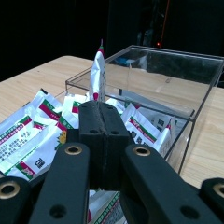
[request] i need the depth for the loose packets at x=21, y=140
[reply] About 19.1 centimeters from the camera.
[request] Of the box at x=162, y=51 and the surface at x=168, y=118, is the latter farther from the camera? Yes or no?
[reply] No.
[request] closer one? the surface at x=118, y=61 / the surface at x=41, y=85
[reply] That's the surface at x=118, y=61.
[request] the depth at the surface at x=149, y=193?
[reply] Close to 5.8 centimeters.
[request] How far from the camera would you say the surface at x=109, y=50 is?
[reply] 148.8 centimeters, roughly.
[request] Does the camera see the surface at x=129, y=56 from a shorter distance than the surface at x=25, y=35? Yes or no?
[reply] Yes.
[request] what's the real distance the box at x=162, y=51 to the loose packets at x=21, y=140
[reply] Around 27.3 centimeters, point to point.
